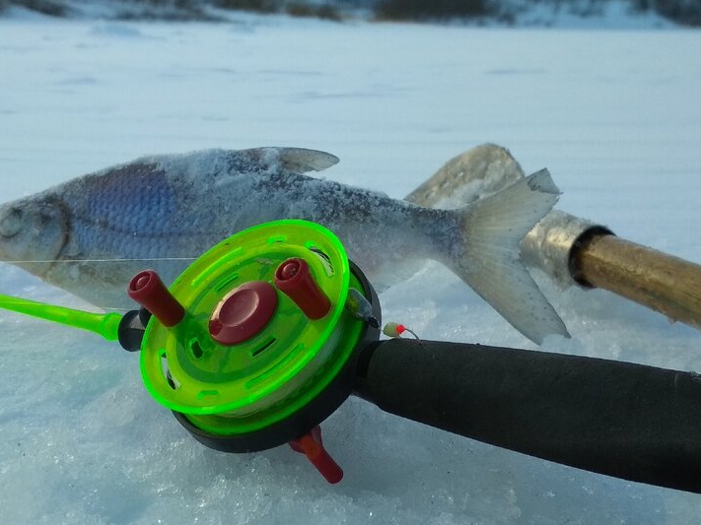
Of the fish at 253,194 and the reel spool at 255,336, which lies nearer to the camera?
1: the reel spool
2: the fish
1
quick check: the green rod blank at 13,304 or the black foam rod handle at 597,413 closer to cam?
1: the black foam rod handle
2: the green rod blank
1
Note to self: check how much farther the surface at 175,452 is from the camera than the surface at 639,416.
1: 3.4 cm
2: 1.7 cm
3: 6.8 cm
3
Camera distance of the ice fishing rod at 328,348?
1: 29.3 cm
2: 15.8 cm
1
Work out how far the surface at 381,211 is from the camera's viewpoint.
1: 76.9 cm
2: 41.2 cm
2
